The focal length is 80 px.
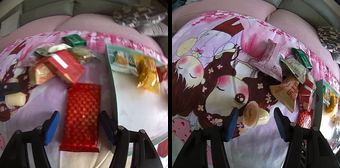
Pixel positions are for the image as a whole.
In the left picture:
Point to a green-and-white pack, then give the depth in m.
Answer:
(123, 62), 0.150 m

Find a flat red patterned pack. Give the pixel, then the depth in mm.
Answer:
(83, 103), 125 mm

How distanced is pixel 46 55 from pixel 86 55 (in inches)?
3.09

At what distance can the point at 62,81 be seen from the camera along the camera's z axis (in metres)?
0.154

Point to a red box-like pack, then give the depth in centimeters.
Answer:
[66,67], 12.7 centimeters

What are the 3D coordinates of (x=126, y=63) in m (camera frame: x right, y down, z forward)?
(0.090, -0.046, 0.148)

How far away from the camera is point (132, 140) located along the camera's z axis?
0.054 m

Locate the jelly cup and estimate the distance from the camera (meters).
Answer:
[15, 99], 0.107 meters

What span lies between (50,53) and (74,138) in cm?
15.2

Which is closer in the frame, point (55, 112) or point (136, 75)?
point (55, 112)

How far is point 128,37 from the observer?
29.7 cm

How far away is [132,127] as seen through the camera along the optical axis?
10.8 cm

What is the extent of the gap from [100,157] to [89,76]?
152 mm

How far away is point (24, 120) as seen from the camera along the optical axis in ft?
0.359

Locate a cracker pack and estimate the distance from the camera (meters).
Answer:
(83,55), 0.155 meters

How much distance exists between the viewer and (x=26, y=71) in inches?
6.60

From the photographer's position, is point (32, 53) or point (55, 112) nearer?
point (55, 112)

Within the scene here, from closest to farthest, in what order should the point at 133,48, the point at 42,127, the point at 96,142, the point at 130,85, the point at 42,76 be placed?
1. the point at 42,127
2. the point at 96,142
3. the point at 42,76
4. the point at 130,85
5. the point at 133,48

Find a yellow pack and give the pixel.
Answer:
[148,76]

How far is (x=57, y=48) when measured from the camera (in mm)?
147

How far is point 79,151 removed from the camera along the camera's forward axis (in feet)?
0.272

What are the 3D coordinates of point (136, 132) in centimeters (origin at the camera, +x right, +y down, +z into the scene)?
(5.8, 5.1, 6.1)

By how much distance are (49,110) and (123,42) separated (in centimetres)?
33.1
